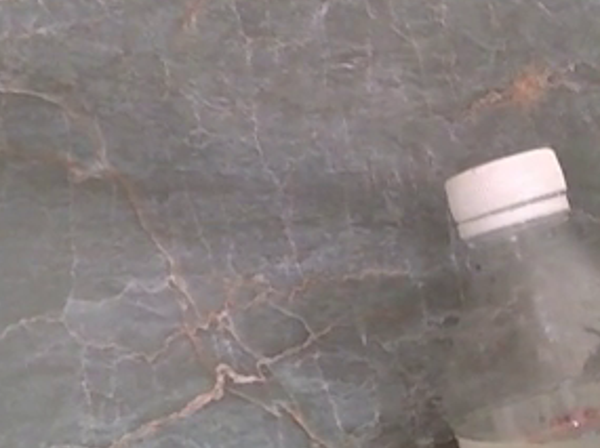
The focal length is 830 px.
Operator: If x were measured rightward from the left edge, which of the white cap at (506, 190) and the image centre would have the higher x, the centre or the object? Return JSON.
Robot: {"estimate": "the object"}
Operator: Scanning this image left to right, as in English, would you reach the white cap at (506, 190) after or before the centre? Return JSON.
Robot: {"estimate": "after"}
